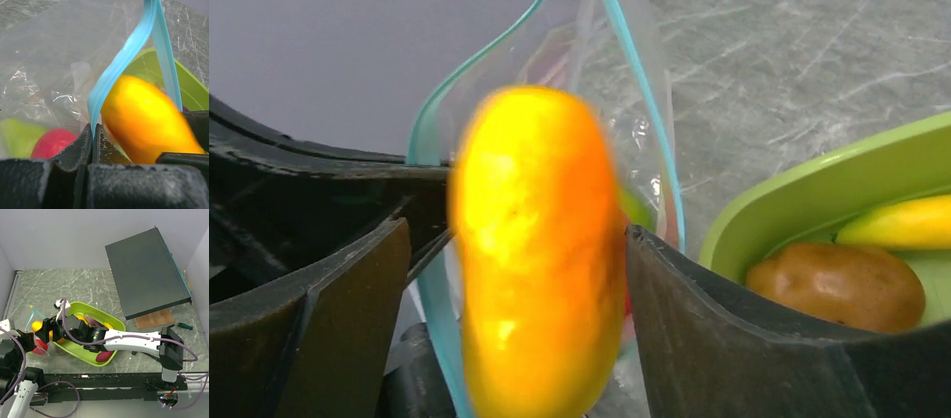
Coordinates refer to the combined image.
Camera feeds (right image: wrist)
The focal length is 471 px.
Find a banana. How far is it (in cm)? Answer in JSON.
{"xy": [919, 221], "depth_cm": 27.2}
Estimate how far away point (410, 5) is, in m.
0.451
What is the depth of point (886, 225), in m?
0.281
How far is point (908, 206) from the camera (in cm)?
27.8
